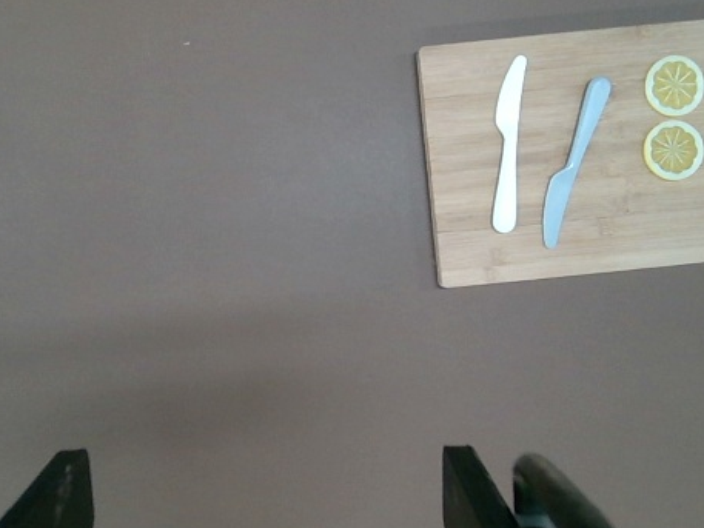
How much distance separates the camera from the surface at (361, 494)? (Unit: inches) 24.3 in.
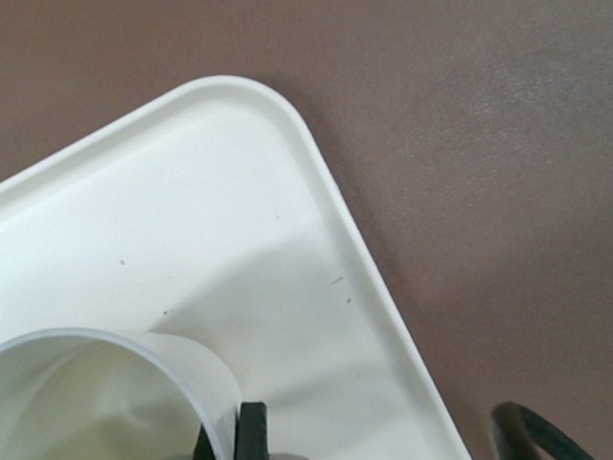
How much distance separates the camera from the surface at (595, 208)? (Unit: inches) 7.7 in.
